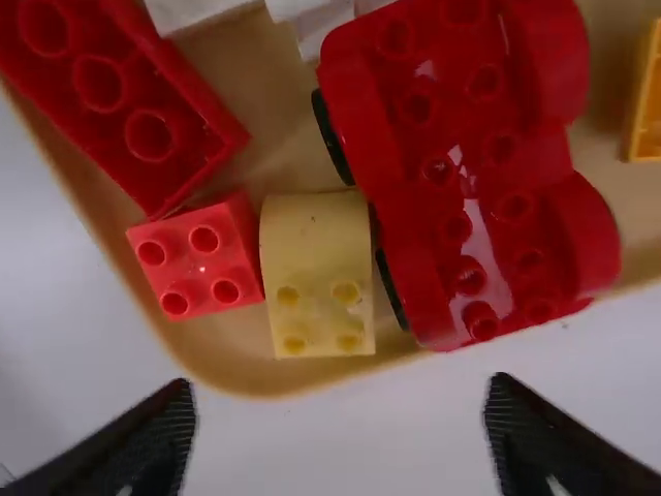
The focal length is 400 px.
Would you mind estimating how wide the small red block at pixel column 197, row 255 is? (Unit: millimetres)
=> 36 millimetres
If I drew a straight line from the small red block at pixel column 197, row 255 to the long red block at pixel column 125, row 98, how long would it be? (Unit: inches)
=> 1.8 inches
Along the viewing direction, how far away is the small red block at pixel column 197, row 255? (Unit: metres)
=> 0.122 metres
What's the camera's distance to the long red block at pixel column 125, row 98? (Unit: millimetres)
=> 103 millimetres
